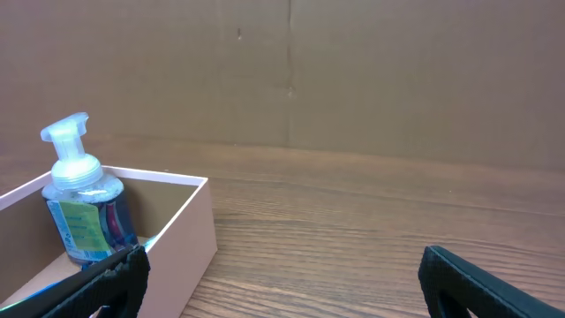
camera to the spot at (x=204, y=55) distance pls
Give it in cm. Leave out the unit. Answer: 59.0
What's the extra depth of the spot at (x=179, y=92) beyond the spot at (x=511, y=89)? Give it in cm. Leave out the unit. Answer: 12.0
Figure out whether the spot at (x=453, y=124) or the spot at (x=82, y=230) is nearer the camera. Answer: spot at (x=82, y=230)
